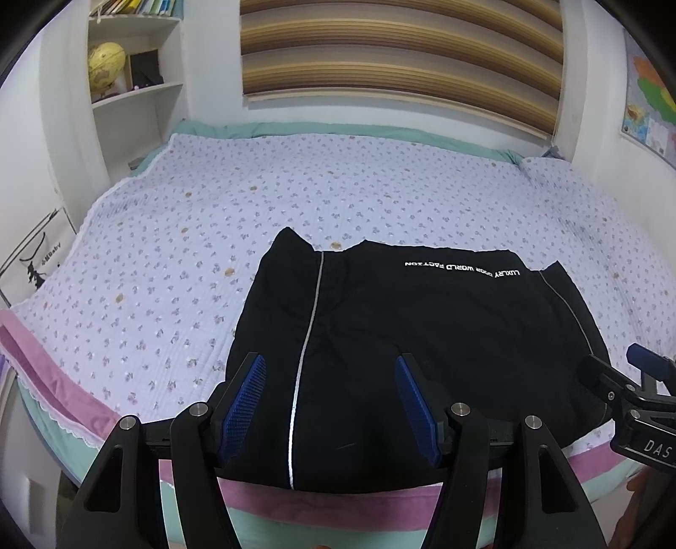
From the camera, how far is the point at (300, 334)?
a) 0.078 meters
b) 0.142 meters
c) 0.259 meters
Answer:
c
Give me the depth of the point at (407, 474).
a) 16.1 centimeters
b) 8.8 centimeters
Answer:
a
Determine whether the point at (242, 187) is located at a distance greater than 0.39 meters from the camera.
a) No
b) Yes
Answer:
b
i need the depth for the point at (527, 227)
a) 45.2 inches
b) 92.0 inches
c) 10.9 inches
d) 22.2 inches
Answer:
d
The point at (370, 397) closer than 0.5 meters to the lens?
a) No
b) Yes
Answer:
b
